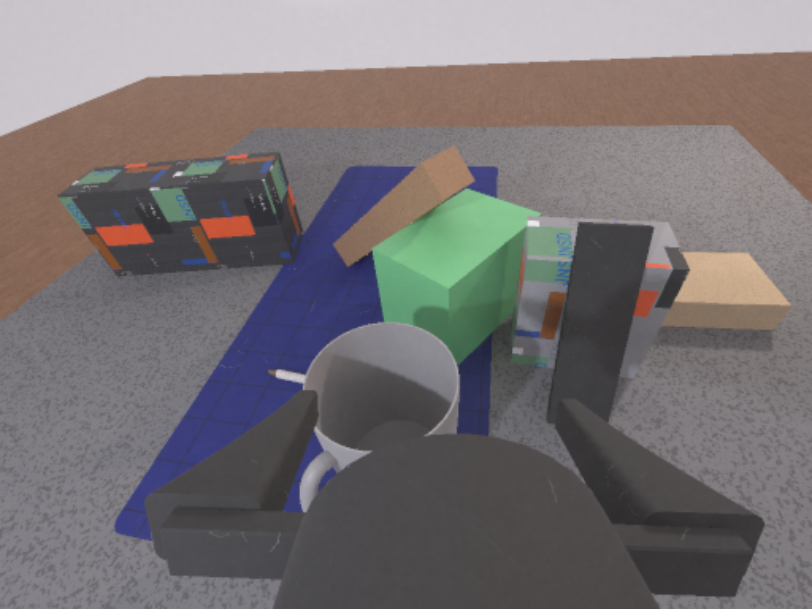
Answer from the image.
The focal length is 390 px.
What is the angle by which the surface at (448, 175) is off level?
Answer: Around 48 deg
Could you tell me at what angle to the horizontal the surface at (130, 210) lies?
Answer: Around 90 deg
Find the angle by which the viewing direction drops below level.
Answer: Around 43 deg
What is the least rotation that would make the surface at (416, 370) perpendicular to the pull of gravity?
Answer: Around 88 deg
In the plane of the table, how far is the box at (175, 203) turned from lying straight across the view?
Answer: Around 1 deg
